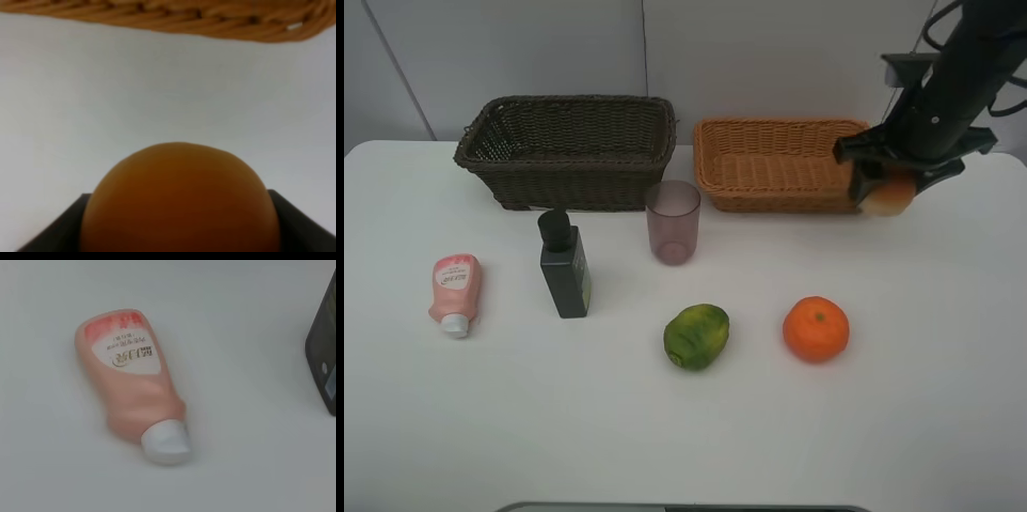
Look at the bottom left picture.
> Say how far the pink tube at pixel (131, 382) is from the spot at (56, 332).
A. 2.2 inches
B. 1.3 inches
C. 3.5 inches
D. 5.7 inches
C.
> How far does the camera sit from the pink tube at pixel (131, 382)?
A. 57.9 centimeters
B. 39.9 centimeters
B.
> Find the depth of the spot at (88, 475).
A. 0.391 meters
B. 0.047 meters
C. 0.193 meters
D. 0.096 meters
A.
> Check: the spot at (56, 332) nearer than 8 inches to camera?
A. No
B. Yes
A.
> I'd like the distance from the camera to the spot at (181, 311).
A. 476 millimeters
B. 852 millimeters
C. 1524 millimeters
A.
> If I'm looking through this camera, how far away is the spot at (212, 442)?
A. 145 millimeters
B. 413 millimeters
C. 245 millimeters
B.
